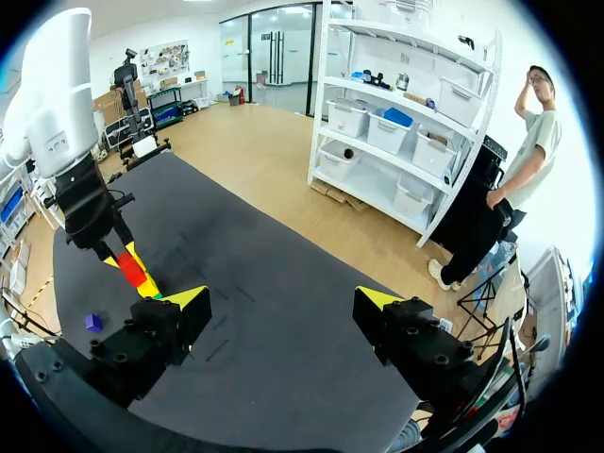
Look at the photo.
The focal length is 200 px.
Input: Camera distance of the point at 140,234?
Output: 434 mm
Input: The point at 209,274 — depth?
Output: 380 mm
Input: From the camera's point of view, is the point at 230,368 more than 400 mm away? (yes/no)
Output: No
